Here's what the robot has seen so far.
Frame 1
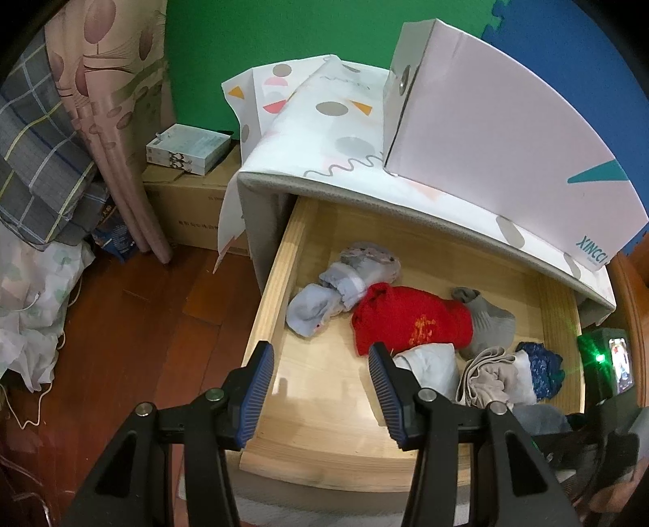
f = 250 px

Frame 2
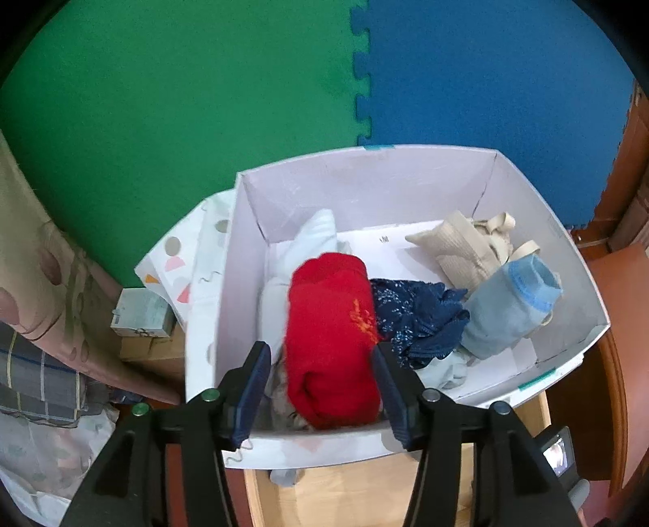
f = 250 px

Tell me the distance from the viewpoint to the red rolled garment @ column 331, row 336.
0.127 meters

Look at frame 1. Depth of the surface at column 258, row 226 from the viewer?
0.198 meters

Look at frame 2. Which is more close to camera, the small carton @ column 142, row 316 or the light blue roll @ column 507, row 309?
the light blue roll

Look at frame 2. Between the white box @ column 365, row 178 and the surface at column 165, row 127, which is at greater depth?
the surface at column 165, row 127

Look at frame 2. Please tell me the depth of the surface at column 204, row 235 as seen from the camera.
0.309 meters

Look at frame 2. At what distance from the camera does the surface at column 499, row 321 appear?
0.144 meters

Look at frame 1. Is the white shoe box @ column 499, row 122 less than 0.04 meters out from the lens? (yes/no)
no

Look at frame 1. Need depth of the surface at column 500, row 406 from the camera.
0.060 meters

